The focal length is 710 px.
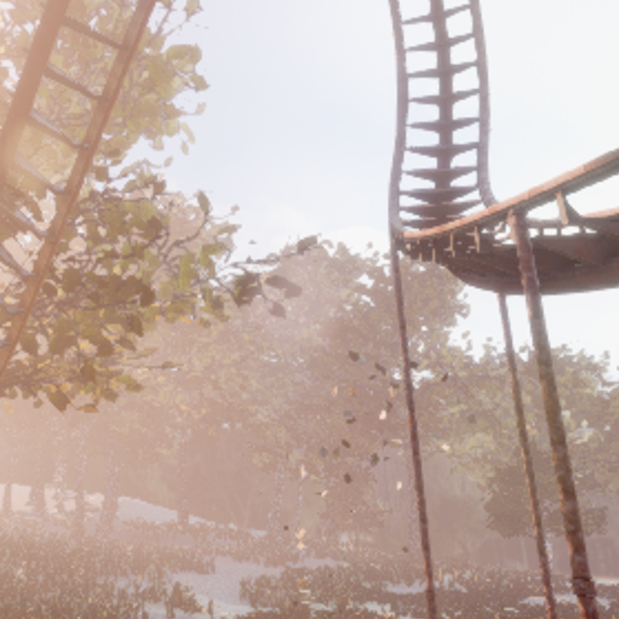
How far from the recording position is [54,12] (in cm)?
1044

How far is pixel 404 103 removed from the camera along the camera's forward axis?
2053 cm

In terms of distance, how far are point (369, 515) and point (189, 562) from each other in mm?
22772

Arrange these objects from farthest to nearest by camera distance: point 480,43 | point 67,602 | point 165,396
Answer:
point 165,396 > point 67,602 > point 480,43

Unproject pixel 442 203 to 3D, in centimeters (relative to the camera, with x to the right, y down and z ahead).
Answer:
(310, -278, 1872)

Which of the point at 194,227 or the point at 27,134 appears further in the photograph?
the point at 194,227

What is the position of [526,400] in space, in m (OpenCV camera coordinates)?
(19.62, 8.02, 76.68)

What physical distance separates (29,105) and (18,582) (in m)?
31.5

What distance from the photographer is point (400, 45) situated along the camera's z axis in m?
20.8

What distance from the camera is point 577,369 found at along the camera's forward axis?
7488 centimetres

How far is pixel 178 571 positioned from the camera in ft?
178

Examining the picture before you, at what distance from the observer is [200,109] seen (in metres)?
19.8

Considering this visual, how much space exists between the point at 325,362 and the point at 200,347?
41.9ft

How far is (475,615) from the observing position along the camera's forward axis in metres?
38.1

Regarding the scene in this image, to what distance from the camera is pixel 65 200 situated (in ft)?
39.1

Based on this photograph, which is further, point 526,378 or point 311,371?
point 311,371

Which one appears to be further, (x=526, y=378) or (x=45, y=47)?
(x=526, y=378)

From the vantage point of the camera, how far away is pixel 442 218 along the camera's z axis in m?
17.9

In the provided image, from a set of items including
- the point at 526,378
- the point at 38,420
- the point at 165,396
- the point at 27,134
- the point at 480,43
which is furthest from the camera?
the point at 526,378

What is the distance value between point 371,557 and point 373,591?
2435 centimetres

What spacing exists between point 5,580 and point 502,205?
3437 cm

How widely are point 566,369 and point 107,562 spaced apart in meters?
49.0

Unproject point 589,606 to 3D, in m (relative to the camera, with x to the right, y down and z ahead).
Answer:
(2.53, 2.78, 8.10)
